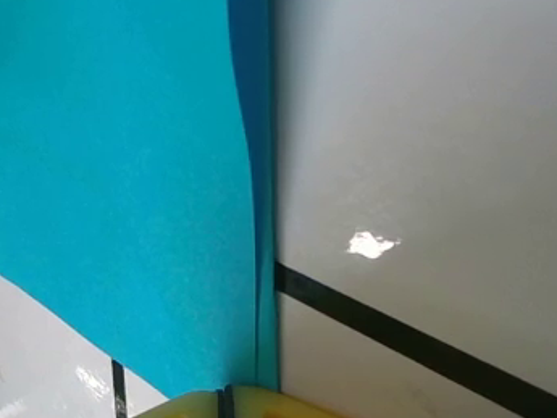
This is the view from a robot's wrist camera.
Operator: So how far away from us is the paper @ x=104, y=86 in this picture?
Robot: approx. 9.3 cm
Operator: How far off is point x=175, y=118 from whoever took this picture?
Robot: approx. 8.4 cm
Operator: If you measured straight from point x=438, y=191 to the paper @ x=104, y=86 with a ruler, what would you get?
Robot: approx. 5.3 cm
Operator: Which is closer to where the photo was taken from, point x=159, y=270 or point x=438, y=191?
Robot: point x=438, y=191
